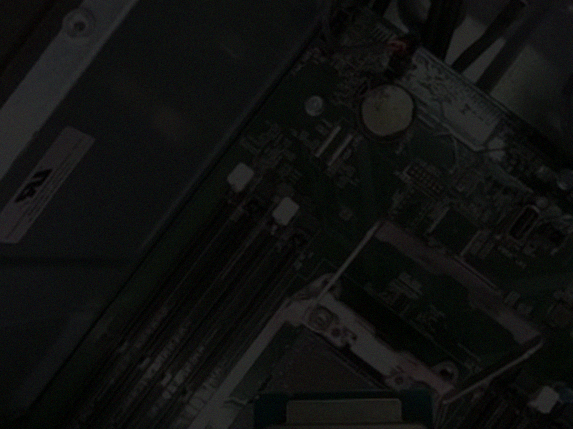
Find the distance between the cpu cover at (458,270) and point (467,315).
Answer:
I'd say 0.7 in.
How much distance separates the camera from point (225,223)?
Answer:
It's roughly 9.5 in from the lens.
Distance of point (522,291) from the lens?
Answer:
Its depth is about 9.3 in.
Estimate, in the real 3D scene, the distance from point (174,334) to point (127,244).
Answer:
Straight line: 1.7 in.
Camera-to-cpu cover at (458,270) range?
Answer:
Estimated at 9.4 in.
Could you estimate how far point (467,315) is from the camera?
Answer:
Somewhere near 9.3 in.
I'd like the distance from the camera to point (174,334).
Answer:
Roughly 9.5 in.
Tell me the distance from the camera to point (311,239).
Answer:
The camera is 9.4 in from point (311,239).
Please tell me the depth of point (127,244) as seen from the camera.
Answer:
8.7 in.
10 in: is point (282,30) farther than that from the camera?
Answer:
no
